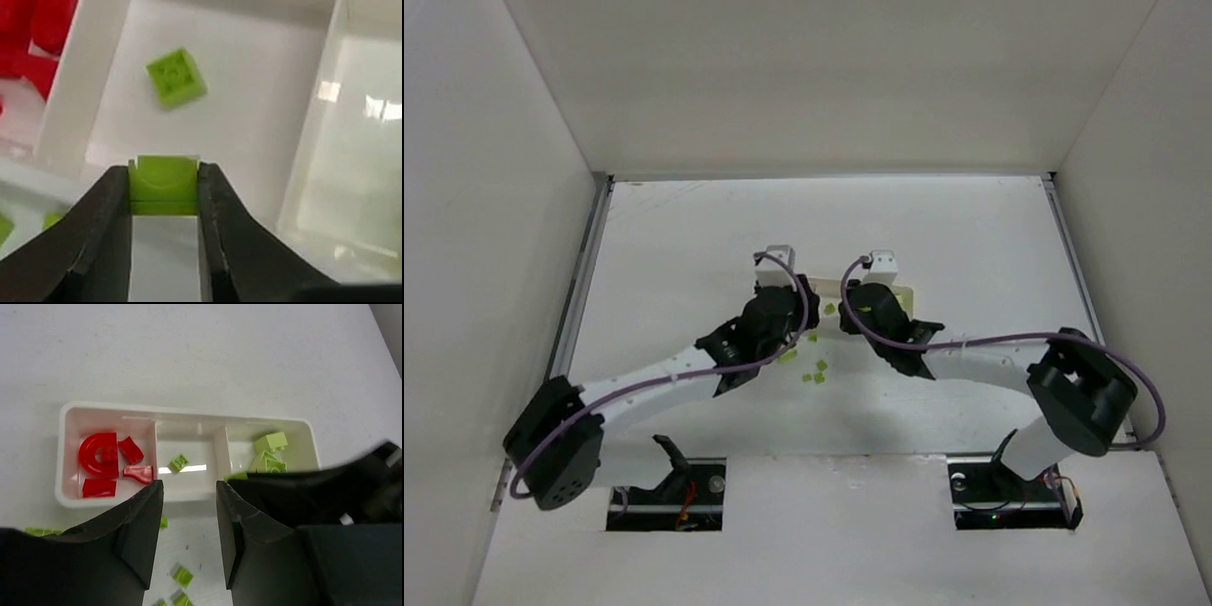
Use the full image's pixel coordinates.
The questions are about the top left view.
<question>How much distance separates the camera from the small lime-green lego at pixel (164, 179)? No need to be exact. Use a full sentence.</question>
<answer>From where the picture was taken, the small lime-green lego at pixel (164, 179) is about 148 mm away.</answer>
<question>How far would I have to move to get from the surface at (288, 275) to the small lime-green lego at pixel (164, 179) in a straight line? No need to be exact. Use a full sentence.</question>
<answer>The small lime-green lego at pixel (164, 179) lies at a distance from the surface at (288, 275) of about 67 mm.</answer>
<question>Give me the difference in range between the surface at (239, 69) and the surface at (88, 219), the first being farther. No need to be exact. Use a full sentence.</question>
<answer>The range offset of the surface at (239, 69) beyond the surface at (88, 219) is 119 mm.</answer>
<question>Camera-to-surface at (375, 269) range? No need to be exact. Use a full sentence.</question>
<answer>The distance from the camera to the surface at (375, 269) is 218 mm.</answer>
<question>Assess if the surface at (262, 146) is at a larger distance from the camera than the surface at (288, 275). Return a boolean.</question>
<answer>True</answer>
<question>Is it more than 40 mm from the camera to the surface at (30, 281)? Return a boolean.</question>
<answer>True</answer>
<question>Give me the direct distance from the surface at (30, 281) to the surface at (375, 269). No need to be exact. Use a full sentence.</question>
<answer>Going straight from the surface at (30, 281) to the surface at (375, 269) covers 159 mm.</answer>
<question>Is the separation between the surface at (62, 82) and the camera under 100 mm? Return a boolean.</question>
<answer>False</answer>
